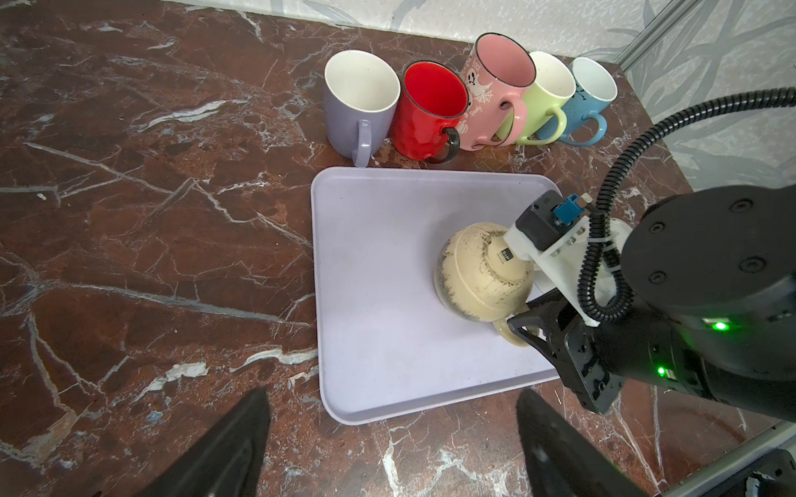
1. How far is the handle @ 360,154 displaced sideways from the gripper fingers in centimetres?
4 cm to the left
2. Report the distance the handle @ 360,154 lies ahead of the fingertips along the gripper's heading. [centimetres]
roughly 27 cm
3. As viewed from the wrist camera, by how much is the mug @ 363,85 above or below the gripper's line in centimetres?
10 cm up
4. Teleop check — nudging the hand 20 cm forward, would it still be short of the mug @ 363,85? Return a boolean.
true
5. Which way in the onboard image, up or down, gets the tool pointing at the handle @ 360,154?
up
